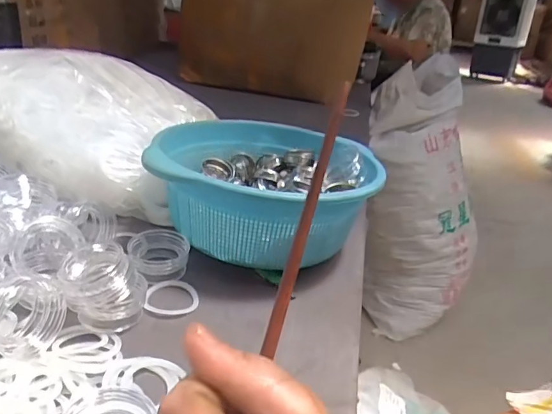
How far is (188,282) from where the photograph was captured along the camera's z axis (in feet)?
1.711

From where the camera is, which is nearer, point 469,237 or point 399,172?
point 399,172

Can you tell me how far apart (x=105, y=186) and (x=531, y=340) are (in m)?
1.616

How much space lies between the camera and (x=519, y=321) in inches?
67.00

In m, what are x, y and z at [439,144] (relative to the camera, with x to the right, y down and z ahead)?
(0.493, -0.191, 1.436)

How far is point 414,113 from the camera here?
1.423m

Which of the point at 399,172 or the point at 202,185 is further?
the point at 399,172

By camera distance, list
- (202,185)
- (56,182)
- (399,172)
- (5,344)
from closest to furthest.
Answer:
(5,344) < (202,185) < (56,182) < (399,172)

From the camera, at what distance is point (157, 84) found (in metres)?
0.755

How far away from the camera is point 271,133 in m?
0.723

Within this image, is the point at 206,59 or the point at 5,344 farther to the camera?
the point at 206,59

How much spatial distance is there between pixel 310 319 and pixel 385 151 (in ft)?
3.157

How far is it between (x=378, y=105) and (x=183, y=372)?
1.202 metres

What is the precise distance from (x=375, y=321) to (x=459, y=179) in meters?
0.546

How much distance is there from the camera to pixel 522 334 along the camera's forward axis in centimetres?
167.3

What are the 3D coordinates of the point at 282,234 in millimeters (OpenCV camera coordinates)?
(6, 29, 503)

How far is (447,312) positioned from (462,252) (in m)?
0.216

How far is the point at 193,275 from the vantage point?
532mm

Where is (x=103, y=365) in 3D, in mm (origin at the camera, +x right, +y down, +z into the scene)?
(-147, 135, 393)

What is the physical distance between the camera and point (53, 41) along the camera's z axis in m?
1.082

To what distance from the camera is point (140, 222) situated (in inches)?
24.77

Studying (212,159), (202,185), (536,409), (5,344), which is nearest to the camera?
(536,409)

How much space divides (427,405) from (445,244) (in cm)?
69.1
